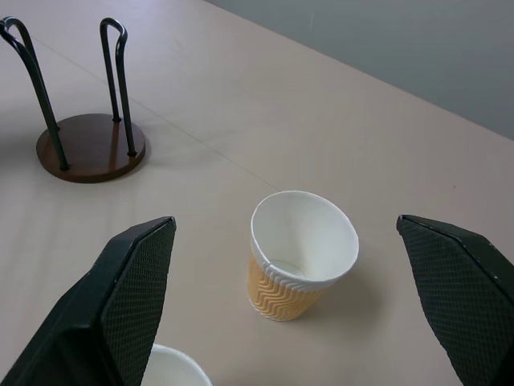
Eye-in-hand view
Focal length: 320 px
What would you say the width of the cup located at (303, 237) is? Answer in a sentence.
The breadth of the cup located at (303, 237) is about 6.9 centimeters.
Please report the distance between the lens and the cup located at (303, 237). Answer in a sentence.
The distance between the lens and the cup located at (303, 237) is 26.5 centimeters.
